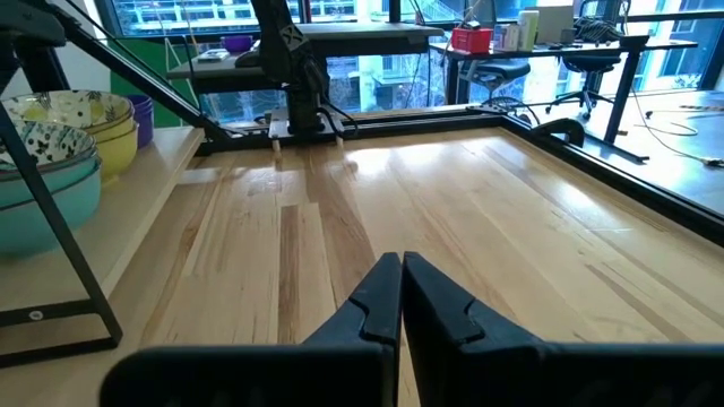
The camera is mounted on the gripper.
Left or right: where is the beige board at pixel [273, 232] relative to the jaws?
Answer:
Left.
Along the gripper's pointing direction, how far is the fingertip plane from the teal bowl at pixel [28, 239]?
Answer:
Approx. 13.8 centimetres.
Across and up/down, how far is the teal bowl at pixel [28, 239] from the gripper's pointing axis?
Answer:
Left 25.1 centimetres, down 5.7 centimetres.
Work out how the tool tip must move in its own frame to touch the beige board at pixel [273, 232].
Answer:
Left 11.1 centimetres, down 10.7 centimetres, forward 26.1 centimetres.
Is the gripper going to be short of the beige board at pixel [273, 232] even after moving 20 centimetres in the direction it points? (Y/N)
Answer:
Y.
